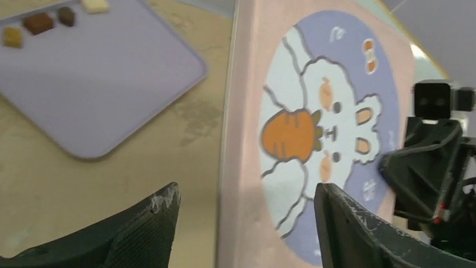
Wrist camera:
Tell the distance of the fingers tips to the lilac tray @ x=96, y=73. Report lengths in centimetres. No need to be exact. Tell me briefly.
Roughly 44 cm.
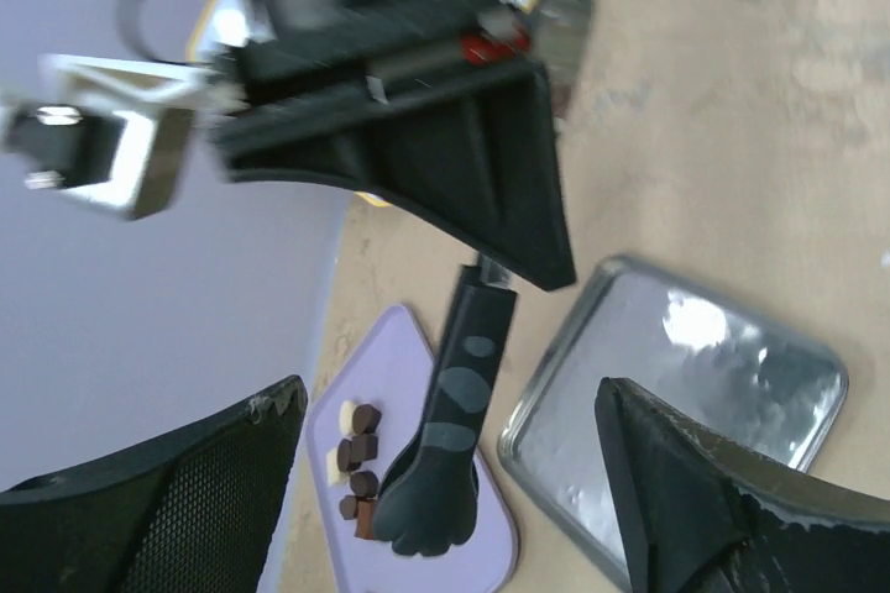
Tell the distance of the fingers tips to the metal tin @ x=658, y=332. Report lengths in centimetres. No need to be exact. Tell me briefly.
Roughly 24 cm.
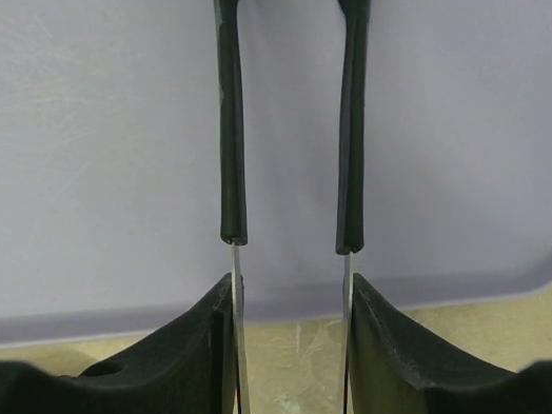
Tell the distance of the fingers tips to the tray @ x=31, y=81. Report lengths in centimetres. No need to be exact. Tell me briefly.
Roughly 12 cm.
